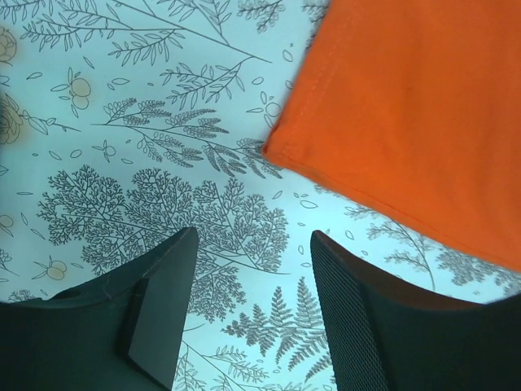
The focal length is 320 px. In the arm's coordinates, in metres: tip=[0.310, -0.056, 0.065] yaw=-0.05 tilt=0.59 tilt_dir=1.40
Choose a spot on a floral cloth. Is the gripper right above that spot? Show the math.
Floral cloth: at (142, 105)
Spot straight below the gripper: (245, 203)
Error right in the picture ≈ -0.058 m
Error up in the picture ≈ 0.059 m
Picture right, in the arm's axes = (cos(yaw), sin(yaw)) = (cos(-0.05), sin(-0.05)) = (0.999, -0.050)
Picture up, in the arm's axes = (-sin(yaw), cos(yaw)) = (0.050, 0.999)
Move = error right × picture right + error up × picture up = -0.058 × (0.999, -0.050) + 0.059 × (0.050, 0.999) = (-0.055, 0.062) m
Target = tip + move = (0.310, -0.056) + (-0.055, 0.062) = (0.255, 0.006) m
Distance to move = √((-0.055)² + 0.062²) = 0.083 m
Lined up (within 0.02 m)? 0.083 ≥ 0.02, so no
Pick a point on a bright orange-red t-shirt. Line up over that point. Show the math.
Bright orange-red t-shirt: at (400, 118)
Spot straight below the gripper: (245, 203)
Error right in the picture ≈ 0.090 m
Error up in the picture ≈ 0.053 m
Picture right, in the arm's axes = (cos(yaw), sin(yaw)) = (cos(-0.05), sin(-0.05)) = (0.999, -0.050)
Picture up, in the arm's axes = (-sin(yaw), cos(yaw)) = (0.050, 0.999)
Move = error right × picture right + error up × picture up = 0.090 × (0.999, -0.050) + 0.053 × (0.050, 0.999) = (0.093, 0.048) m
Target = tip + move = (0.310, -0.056) + (0.093, 0.048) = (0.403, -0.008) m
Distance to move = √(0.093² + 0.048²) = 0.105 m
Already lined up (within 0.02 m)? 0.105 ≥ 0.02, so no
